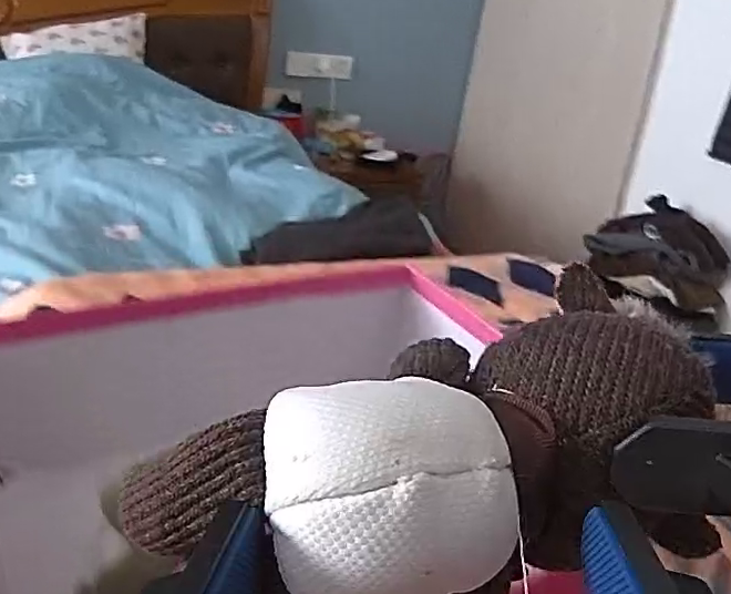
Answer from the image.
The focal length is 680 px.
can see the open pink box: 1.
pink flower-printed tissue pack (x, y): Not visible.
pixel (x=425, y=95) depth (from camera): 256 centimetres.
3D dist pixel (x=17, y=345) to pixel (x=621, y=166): 197 centimetres.
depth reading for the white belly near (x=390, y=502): 11 centimetres.
